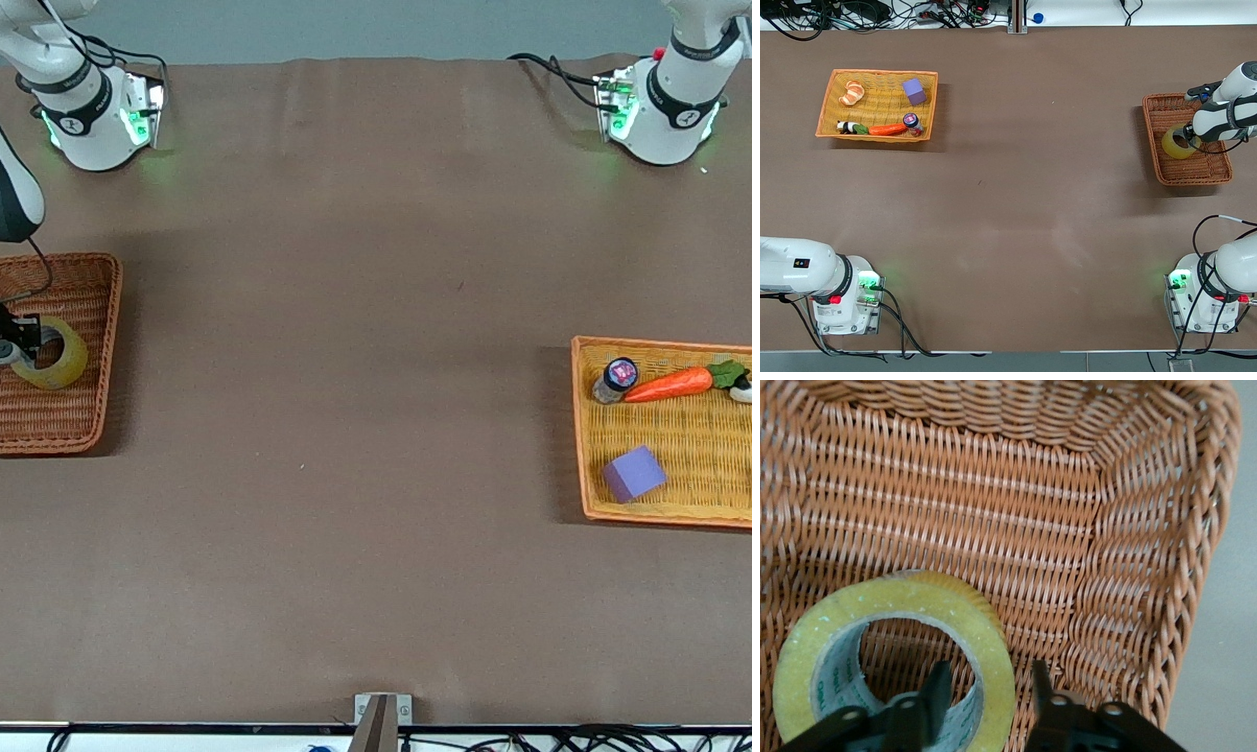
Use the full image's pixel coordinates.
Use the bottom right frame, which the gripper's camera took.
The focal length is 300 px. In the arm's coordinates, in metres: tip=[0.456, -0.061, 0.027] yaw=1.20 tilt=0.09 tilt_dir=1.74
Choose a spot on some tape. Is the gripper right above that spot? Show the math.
Tape: at (907, 593)
Where the gripper would land: (990, 676)
Gap right in the picture ≈ -0.037 m
Gap up in the picture ≈ 0.050 m
Picture right, in the arm's axes = (cos(yaw), sin(yaw)) = (cos(1.20), sin(1.20)) = (0.362, 0.932)
Picture up, in the arm's axes = (-sin(yaw), cos(yaw)) = (-0.932, 0.362)
Move = gap right * picture right + gap up * picture up = -0.037 * (0.362, 0.932) + 0.050 * (-0.932, 0.362) = (-0.060, -0.016) m
Goal = tip + move = (0.456, -0.061) + (-0.060, -0.016) = (0.396, -0.077) m
Length of the move = sqrt((-0.060)^2 + (-0.016)^2) = 0.062 m
Lined up (within 0.02 m)? 0.062 >= 0.02, so no
